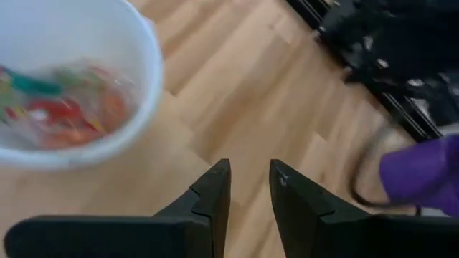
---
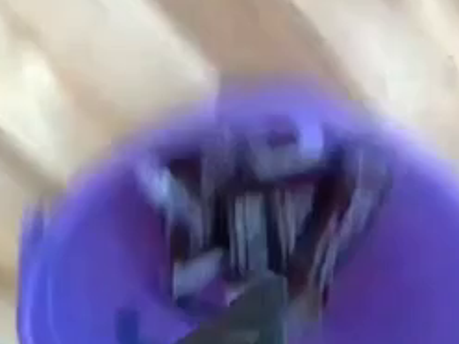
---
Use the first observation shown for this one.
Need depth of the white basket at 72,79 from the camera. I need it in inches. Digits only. 8.8
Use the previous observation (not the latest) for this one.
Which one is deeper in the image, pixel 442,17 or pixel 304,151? pixel 304,151
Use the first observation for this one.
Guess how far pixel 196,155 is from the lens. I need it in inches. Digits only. 12.2
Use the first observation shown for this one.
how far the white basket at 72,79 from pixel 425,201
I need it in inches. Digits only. 22.7
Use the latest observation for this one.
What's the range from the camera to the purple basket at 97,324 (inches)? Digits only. 8.6
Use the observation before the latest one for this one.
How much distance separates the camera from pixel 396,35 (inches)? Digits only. 9.1
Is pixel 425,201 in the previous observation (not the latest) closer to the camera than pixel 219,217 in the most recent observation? No
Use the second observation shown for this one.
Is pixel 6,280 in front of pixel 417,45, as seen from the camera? No
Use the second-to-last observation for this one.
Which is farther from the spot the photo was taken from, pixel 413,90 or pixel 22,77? pixel 413,90
